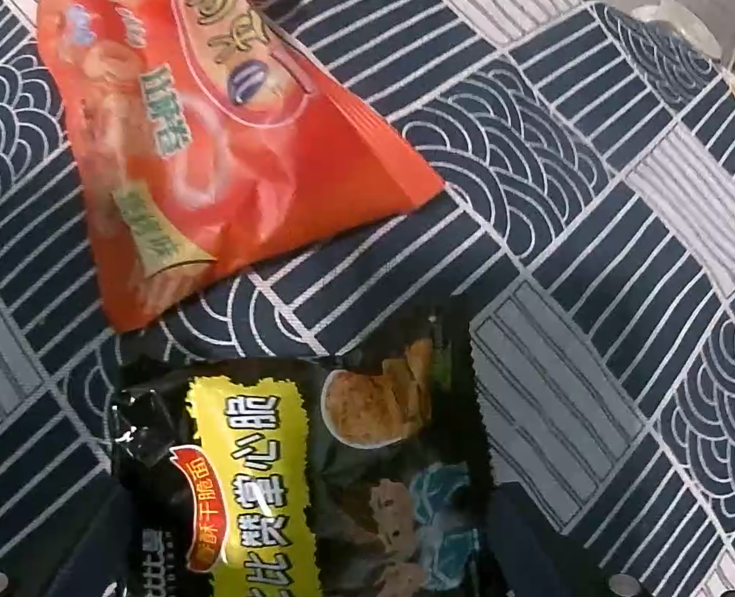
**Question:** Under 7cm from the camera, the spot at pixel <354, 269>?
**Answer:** nope

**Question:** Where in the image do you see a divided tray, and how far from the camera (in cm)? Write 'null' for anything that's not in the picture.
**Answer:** null

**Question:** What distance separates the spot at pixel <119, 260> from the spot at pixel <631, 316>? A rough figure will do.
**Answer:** About 18cm.

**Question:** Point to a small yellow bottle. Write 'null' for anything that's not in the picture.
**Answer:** null

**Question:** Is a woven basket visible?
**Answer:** nope

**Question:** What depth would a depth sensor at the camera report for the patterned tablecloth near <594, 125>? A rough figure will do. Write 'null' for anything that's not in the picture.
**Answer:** About 18cm.

